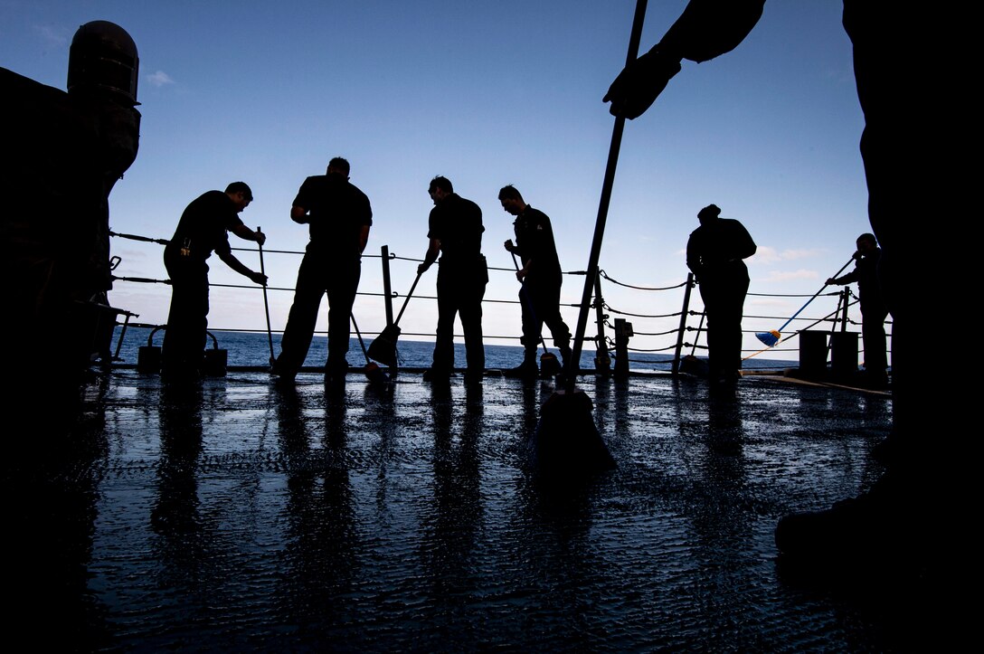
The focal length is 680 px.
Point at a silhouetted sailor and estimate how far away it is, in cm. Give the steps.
Pixel: (326, 269)
Endpoints: (326, 383), (342, 158)
Size in pixels = sqrt((342 - 326)**2 + (383 - 158)**2) = 226 px
True size ~ 156.2 cm
Distance from the camera = focal length * true size / size in pixels = 680 * 156.2 / 226 = 470.0 cm
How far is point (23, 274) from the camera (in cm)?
299.9
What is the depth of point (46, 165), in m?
3.101
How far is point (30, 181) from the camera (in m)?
3.043
